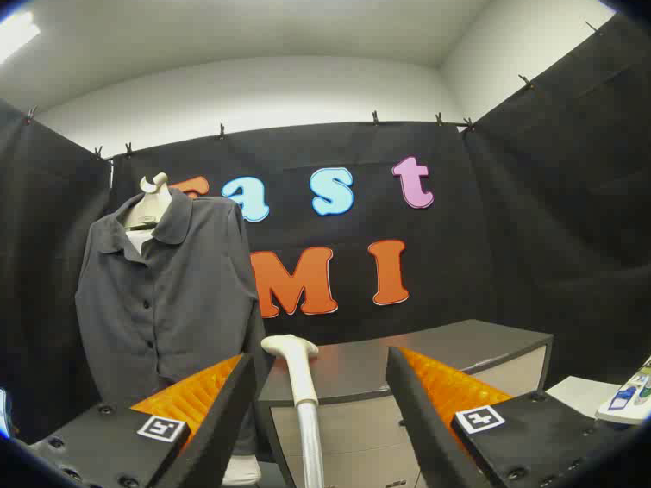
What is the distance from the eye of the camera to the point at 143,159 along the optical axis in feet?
4.244

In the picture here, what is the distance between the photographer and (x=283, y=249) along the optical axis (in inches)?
49.87

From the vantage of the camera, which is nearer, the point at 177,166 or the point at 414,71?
the point at 177,166

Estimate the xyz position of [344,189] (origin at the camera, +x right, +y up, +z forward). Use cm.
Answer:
(9.3, 30.5, 133.0)

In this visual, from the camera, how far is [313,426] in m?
0.280

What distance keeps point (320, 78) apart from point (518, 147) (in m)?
1.762

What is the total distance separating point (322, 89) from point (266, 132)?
39.82 inches

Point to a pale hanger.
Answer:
[152,200]

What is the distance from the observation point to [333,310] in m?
1.234

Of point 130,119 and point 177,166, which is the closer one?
point 177,166

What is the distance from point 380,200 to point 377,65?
1.878 meters

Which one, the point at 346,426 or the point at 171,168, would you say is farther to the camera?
the point at 171,168

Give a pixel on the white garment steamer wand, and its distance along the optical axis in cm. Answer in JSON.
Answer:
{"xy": [304, 384], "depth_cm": 36.2}

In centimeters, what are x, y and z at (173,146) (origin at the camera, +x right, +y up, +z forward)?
(-86.7, 63.5, 132.1)

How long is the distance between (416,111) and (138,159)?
2.143 meters

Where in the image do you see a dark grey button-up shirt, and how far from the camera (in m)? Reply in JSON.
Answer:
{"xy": [163, 290], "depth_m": 0.504}

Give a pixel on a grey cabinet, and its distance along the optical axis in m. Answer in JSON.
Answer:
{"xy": [448, 345], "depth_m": 0.547}

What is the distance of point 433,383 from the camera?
0.098 meters

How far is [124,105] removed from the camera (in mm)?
1743

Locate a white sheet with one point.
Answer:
(582, 393)

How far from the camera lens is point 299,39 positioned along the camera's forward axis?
1.821 meters

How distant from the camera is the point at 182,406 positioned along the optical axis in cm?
7.7
